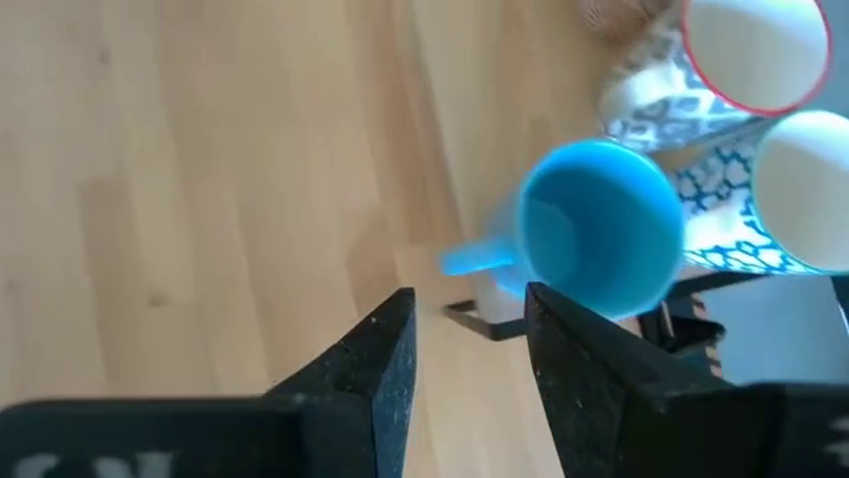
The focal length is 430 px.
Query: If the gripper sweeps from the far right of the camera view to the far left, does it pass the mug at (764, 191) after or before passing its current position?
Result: before
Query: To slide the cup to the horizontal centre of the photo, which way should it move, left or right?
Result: left
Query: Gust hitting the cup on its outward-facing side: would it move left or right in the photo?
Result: left
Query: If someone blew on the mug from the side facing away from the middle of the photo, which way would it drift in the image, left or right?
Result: left
